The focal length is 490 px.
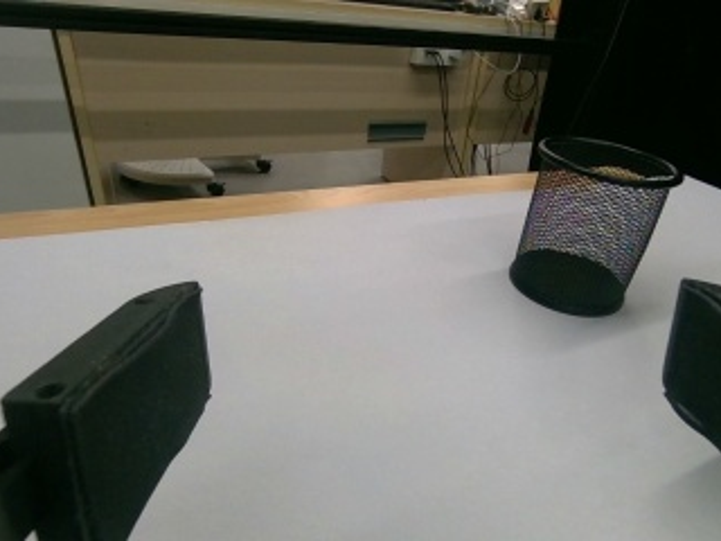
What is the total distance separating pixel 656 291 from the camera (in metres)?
0.354

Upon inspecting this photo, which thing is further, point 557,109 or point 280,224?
point 557,109

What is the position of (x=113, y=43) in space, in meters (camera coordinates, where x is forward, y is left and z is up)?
(1.155, 0.574, 0.528)

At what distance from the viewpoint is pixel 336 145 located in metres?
1.543

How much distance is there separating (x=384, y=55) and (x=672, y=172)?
127.5 centimetres

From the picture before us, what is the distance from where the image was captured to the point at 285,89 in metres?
1.380

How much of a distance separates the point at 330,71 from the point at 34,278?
124.5 cm

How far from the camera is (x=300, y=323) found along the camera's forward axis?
0.940 ft

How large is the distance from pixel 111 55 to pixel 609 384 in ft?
4.237

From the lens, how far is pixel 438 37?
3.894ft

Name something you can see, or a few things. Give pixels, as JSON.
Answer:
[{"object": "mesh cup", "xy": [593, 226]}]

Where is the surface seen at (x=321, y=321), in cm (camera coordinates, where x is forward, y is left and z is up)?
(29.1, 2.3, -3.0)

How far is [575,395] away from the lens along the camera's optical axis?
252 millimetres

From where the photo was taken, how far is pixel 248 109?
1375 millimetres

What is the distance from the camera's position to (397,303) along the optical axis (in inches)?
12.34

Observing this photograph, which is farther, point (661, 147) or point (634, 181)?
point (661, 147)

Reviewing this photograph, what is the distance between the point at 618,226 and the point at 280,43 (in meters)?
1.231

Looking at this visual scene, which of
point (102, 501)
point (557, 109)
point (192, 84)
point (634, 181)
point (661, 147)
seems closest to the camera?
point (102, 501)
